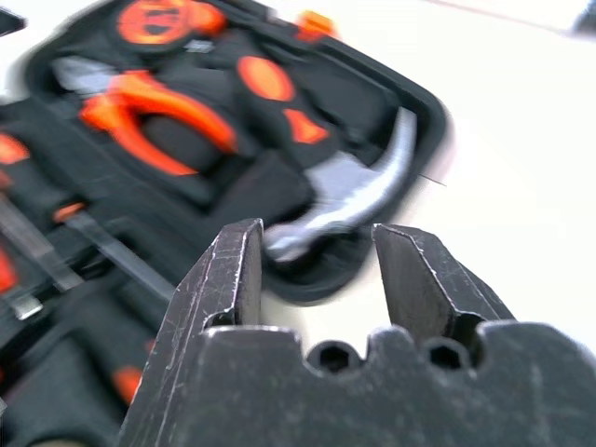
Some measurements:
### What's the depth of the surface at [515, 20] in this frame, in inches? Round it.
Approx. 10 inches.

### What's the depth of the surface at [232, 181] in this frame, in inches? Round it.
Approx. 8 inches.

### What's the depth of the surface at [191, 232] in this frame, in inches? Round it.
Approx. 7 inches.

### What's the depth of the surface at [394, 164] in this frame, in inches? Round it.
Approx. 7 inches.

### What's the depth of the surface at [311, 247] in this frame, in inches? Round it.
Approx. 7 inches.

### What's the depth of the surface at [208, 281] in this frame, in inches? Round it.
Approx. 3 inches.

